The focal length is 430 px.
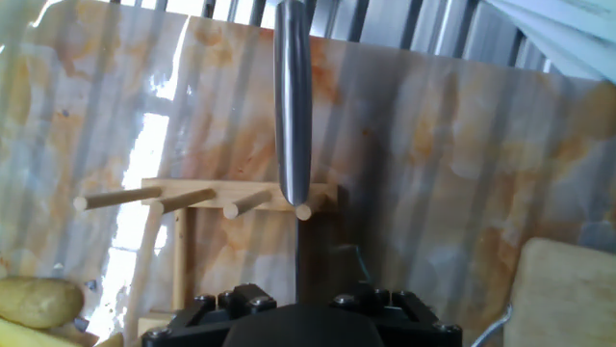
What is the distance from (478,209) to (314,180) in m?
0.13

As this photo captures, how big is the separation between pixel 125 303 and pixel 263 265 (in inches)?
4.82

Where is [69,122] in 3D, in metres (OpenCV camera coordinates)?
(-0.202, -0.039, 0.366)

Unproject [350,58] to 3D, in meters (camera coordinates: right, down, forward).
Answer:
(0.031, -0.086, 0.336)

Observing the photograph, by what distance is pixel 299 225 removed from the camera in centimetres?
34.4

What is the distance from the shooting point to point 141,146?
35.9cm

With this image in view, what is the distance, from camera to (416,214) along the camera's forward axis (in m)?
0.33

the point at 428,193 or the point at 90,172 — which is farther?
the point at 90,172

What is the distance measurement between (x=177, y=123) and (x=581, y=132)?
12.08 inches

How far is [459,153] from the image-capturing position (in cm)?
32.7

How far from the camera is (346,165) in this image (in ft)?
1.11

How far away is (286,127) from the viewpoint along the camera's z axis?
24.4 cm

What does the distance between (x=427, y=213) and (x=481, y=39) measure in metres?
0.14

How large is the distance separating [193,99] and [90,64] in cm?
9.3

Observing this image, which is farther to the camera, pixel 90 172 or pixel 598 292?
pixel 90 172

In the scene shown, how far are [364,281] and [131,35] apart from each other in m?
0.27

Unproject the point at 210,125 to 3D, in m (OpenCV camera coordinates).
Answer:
(-0.081, -0.035, 0.351)

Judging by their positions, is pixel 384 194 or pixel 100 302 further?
pixel 100 302

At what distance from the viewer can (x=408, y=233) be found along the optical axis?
333 mm

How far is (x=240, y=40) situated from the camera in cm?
34.6

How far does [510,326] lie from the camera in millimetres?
311
